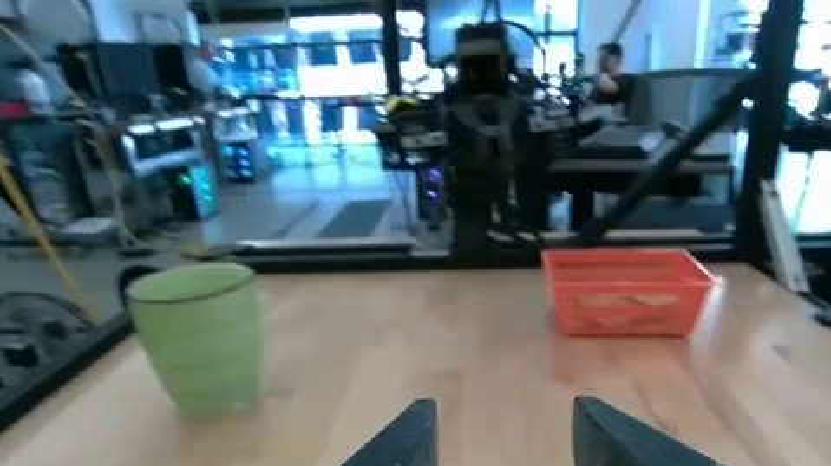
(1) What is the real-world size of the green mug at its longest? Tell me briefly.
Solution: My estimate is 0.122 metres.
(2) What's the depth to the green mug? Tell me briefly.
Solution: Estimated at 0.381 metres.
